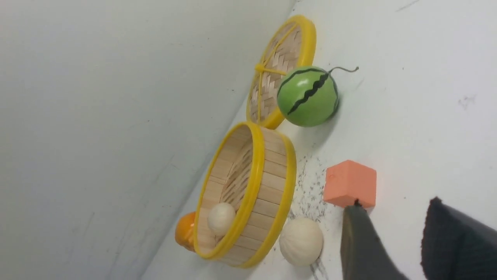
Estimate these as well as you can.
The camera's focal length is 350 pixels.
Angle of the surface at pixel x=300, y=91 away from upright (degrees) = 43
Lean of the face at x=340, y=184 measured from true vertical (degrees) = 89
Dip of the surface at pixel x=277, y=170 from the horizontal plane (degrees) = 89
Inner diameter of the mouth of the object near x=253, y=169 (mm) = 210
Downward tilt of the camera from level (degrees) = 20
